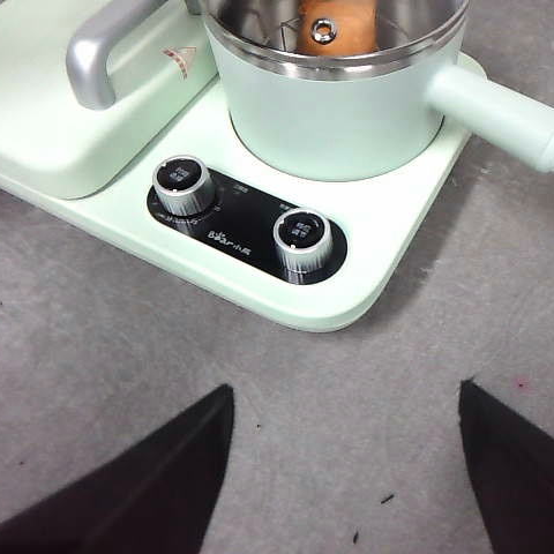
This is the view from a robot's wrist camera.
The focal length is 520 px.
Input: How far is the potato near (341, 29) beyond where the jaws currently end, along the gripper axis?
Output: 22.1 cm
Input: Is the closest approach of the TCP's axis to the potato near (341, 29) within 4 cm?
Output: No
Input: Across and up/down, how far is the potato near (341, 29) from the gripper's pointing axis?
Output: Left 0.2 cm and up 9.5 cm
